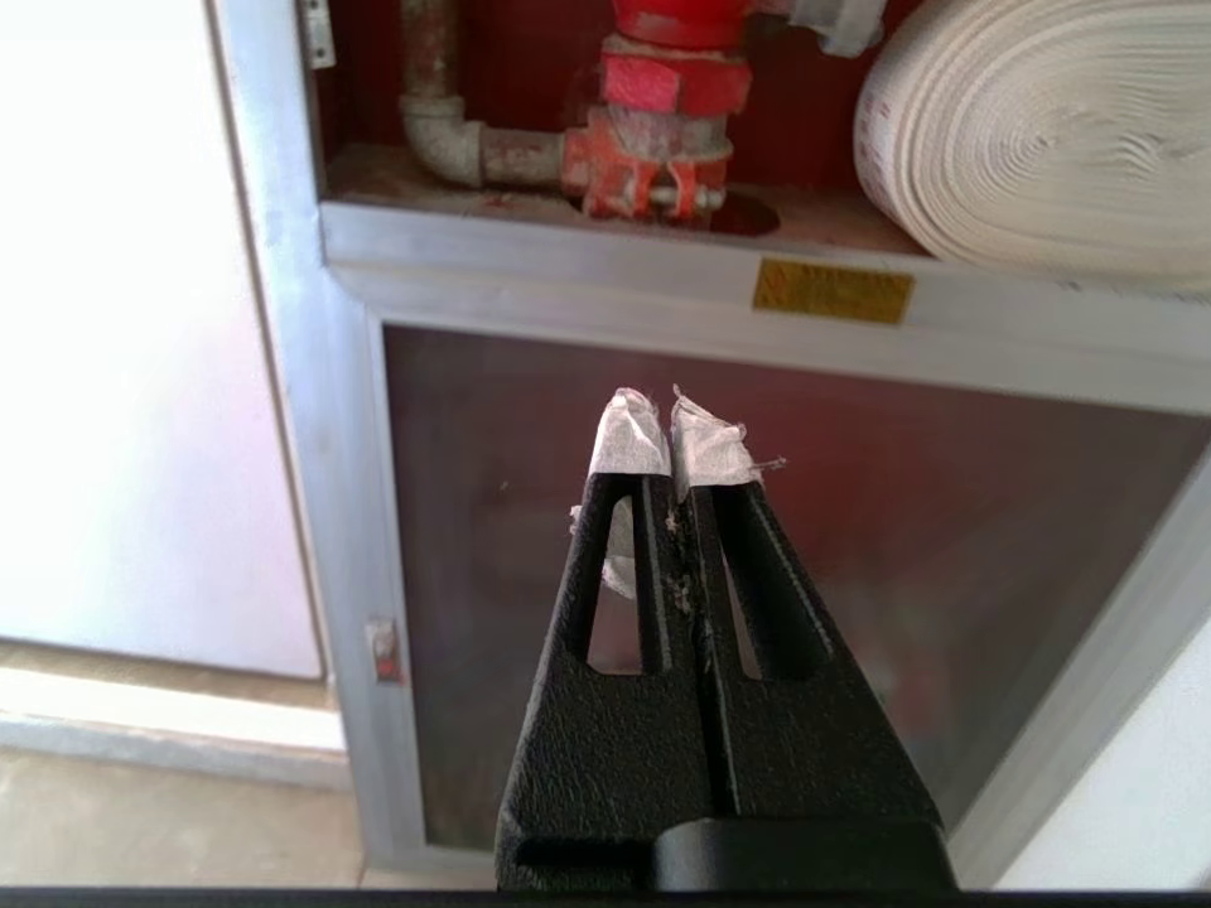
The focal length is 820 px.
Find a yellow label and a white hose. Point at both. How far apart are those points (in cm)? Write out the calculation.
Yellow label: at (804, 288), depth ≈ 46.9 cm
White hose: at (1118, 140), depth ≈ 44.2 cm
Gap in the image plane ≈ 18.3 cm
Depth gap = 46.9 - 44.2 = 2.7 cm
Total distance = sqrt(gap in the image plane^2 + depth gap^2) = sqrt(18.3^2 + 2.7^2) = 18.5 cm
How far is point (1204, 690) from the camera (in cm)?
59.8
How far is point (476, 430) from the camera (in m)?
0.554
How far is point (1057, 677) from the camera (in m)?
0.658
